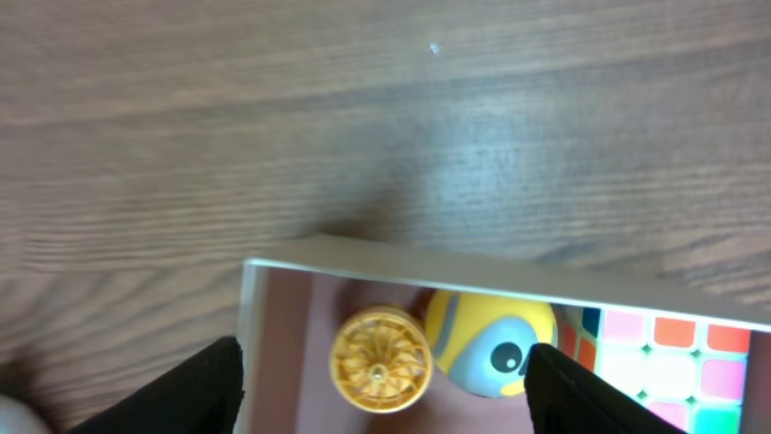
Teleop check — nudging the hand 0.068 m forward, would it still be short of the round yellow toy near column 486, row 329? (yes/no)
no
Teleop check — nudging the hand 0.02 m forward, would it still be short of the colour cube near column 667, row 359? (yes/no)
yes
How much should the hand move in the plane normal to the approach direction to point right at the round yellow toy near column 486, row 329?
The gripper should go 4.1 cm to the right and 3.8 cm down.
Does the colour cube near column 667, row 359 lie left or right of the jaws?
I'd say right.
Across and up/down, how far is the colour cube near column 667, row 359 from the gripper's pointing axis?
The alignment correction needed for the colour cube near column 667, row 359 in the gripper frame is 11.0 cm to the right and 4.3 cm down.
